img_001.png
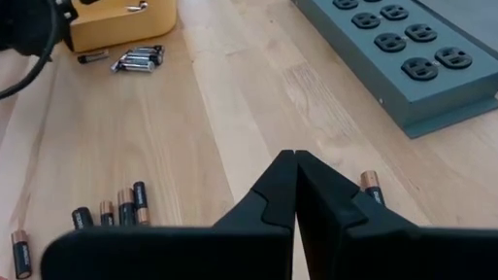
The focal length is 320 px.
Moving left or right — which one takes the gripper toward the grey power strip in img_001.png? Right.
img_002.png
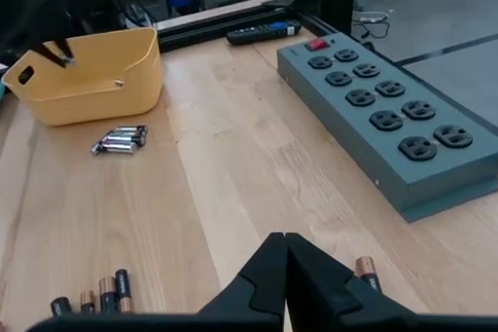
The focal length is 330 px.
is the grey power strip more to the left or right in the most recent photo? Right.
